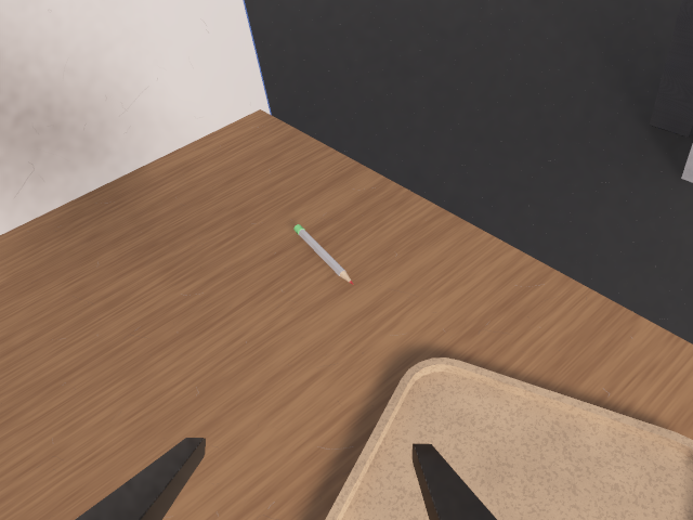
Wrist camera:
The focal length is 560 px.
What's the distance from my viewpoint to the pencil @ [322, 252]?
479 mm
Identify whichever of the spot at pixel [482, 150] and the spot at pixel [679, 322] lies farther from the camera.
the spot at pixel [482, 150]
the camera and the spot at pixel [627, 216] less than 2000 mm apart?
yes
For my depth test, please say which of the spot at pixel [297, 306] and the spot at pixel [677, 170] is the farther object.
the spot at pixel [677, 170]
How far is the spot at pixel [221, 160] from me, looking through this camera?
624 mm
What distance separates the spot at pixel [367, 171] from the camera?
572 mm
I need the actual distance from the spot at pixel [679, 322] to the pencil @ [322, 252], not the on-screen one.
1087 mm
